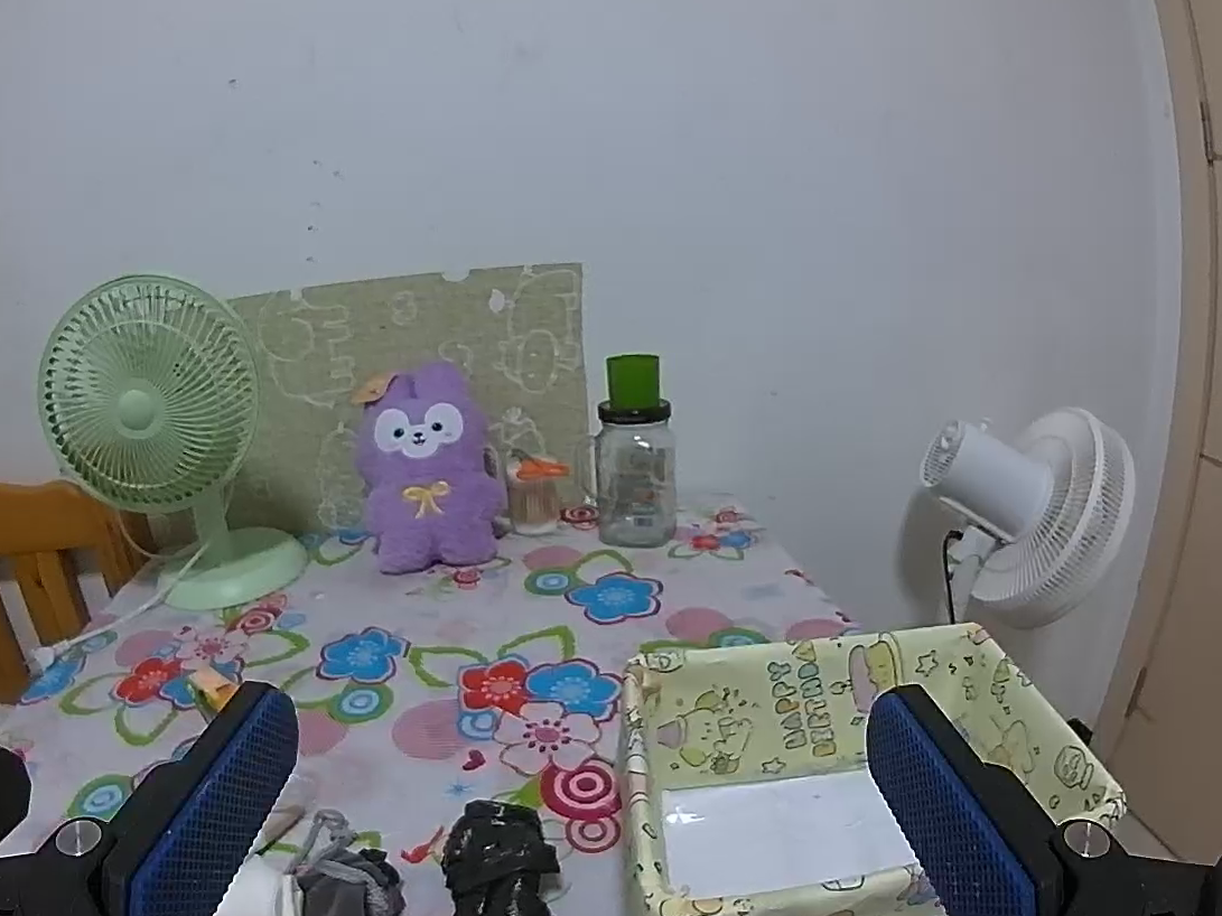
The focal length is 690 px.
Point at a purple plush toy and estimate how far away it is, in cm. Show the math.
Location: (420, 446)
Endpoints: (363, 477), (483, 458)
Size in pixels = √((483 − 363)² + (477 − 458)²) = 121 px
Real size ≈ 12.5 cm
Distance from the camera = focal length × real size / size in pixels = 690 × 12.5 / 121 = 71.3 cm
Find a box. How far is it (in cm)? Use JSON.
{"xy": [744, 744], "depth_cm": 33.7}
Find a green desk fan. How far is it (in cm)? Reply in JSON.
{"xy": [147, 375], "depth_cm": 49.2}
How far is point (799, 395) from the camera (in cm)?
82.4
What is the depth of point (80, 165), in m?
0.596
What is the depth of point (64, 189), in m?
0.601
